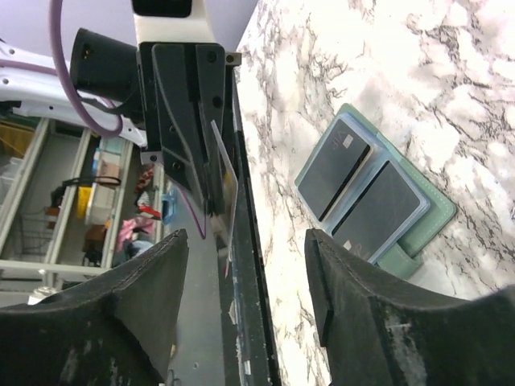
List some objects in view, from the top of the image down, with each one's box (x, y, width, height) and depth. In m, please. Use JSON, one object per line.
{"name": "metal shelving rack", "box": [0, 119, 133, 168], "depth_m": 1.894}
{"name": "black rectangular panel", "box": [299, 120, 72, 100], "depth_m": 0.286}
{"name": "white plastic bin", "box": [2, 157, 21, 22], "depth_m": 2.203}
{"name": "black rectangular panel", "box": [332, 162, 89, 99], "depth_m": 0.234}
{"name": "white plastic bin", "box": [0, 175, 14, 29], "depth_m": 2.125}
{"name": "yellow container", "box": [76, 187, 16, 32], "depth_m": 2.262}
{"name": "pink cloth", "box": [116, 217, 38, 35], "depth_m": 2.294}

